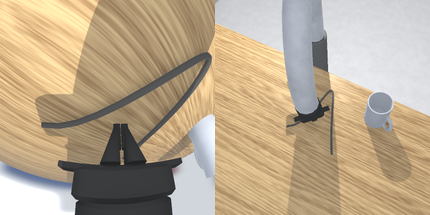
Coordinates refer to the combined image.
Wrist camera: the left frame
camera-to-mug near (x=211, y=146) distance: 4.3 inches
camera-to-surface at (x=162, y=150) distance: 8.6 inches
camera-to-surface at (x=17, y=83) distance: 2.8 inches
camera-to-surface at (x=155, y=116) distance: 4.7 inches
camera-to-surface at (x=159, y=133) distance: 5.9 inches
